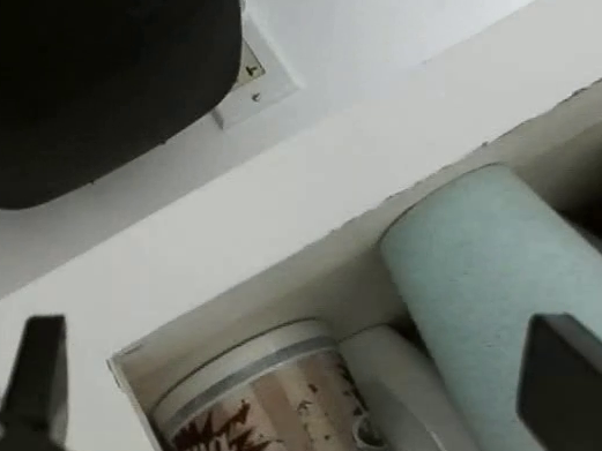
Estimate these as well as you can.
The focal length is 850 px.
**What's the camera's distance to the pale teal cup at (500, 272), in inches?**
It's about 11.6 in away.

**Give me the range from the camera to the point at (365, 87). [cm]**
It's roughly 67.3 cm from the lens.

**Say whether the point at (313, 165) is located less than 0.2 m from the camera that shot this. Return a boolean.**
False

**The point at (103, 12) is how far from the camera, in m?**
Around 0.449 m.

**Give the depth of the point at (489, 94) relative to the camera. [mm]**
Somewhere near 305 mm.

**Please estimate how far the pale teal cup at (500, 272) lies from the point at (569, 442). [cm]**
Roughly 14.3 cm.

